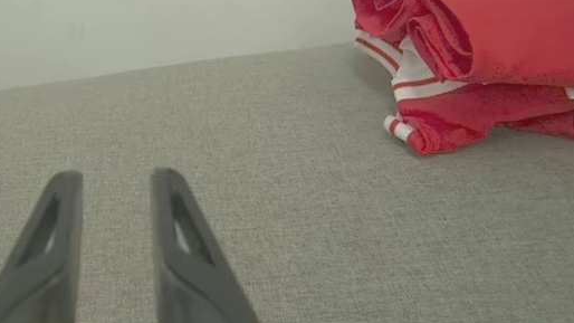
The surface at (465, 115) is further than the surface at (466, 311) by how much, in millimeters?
89 millimetres
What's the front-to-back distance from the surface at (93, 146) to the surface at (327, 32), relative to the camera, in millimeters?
325 millimetres
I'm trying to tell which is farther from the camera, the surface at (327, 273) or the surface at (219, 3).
The surface at (219, 3)
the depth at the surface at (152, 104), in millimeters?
396 millimetres
